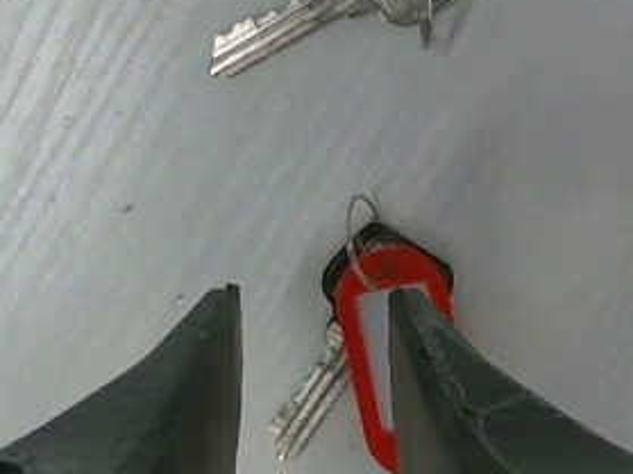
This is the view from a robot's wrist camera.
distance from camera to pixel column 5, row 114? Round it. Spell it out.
seventeen centimetres
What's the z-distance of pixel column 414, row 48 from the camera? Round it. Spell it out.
seventeen centimetres
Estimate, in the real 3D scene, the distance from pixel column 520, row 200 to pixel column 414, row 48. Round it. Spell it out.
four centimetres
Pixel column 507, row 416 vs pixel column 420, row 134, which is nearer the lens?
pixel column 507, row 416
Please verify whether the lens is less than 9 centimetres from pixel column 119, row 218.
no
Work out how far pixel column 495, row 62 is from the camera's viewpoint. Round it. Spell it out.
seventeen centimetres
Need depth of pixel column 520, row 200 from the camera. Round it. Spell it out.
seventeen centimetres
